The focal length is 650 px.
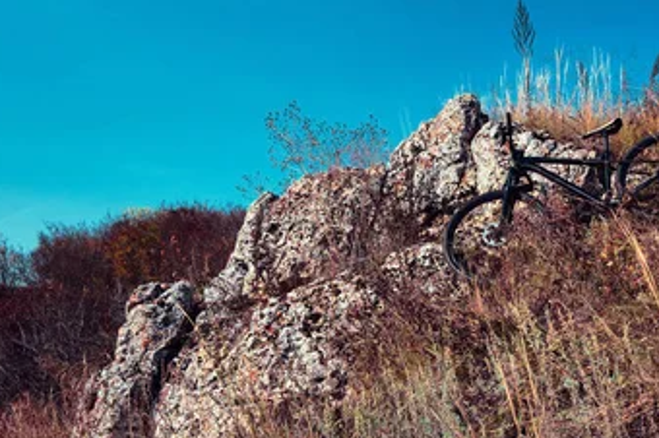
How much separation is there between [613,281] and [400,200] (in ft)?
10.7

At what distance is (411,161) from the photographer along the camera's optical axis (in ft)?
23.7

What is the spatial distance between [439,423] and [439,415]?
124mm

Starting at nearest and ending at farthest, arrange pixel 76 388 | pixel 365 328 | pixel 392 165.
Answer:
pixel 365 328
pixel 76 388
pixel 392 165

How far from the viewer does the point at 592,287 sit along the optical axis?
385 cm

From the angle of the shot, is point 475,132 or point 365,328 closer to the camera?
point 365,328

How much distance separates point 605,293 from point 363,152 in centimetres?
466

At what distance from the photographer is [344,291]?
539 cm

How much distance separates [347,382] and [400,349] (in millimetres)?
555

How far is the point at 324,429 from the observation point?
3.18 m

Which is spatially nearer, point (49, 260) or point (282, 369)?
point (282, 369)

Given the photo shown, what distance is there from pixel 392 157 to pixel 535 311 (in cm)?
366

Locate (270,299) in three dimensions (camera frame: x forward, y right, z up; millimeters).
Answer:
(6444, -546, -774)

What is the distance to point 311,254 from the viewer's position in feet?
22.3

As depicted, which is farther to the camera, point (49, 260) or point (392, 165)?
point (49, 260)

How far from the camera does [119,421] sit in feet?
18.7

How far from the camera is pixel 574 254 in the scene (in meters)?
4.51

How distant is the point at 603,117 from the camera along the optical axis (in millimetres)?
7521

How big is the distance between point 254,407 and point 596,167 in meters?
3.85

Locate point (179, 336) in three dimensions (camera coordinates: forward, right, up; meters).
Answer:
(6.29, -1.35, -1.08)

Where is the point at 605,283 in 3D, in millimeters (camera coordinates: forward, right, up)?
(3968, 1762, -417)

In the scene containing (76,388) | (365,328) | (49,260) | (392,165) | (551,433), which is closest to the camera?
(551,433)

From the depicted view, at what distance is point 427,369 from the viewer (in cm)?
381
